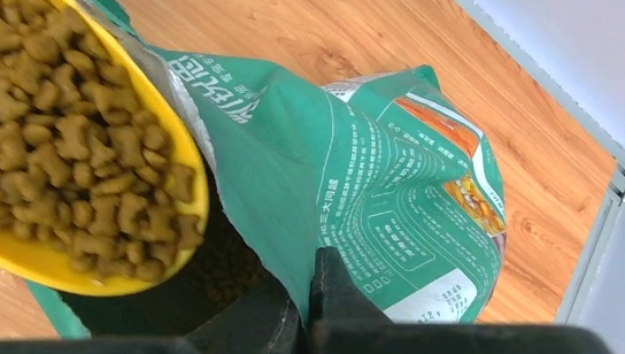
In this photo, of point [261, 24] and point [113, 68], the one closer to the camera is point [113, 68].
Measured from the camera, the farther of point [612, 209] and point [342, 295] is point [612, 209].
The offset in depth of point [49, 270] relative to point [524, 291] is -403 mm.
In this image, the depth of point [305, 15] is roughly 459 mm.
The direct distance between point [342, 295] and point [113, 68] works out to 79 mm.
